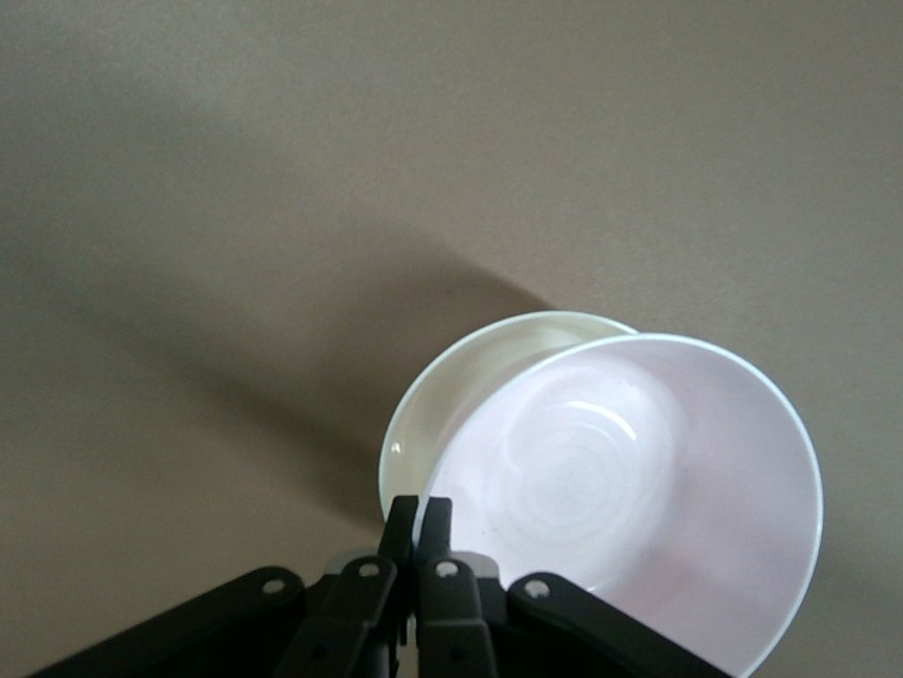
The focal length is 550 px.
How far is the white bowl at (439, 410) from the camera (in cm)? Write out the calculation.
Actual span ~ 10.3 cm
Edge pixels: (378, 469), (577, 312)
Span in pixels = sqrt((577 - 378)**2 + (469 - 312)**2) = 253 px
Depth = focal length * actual span / span in pixels = 550 * 10.3 / 253 = 22.4 cm
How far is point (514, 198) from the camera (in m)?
0.211
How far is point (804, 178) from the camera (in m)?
0.223
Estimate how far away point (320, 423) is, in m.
0.221
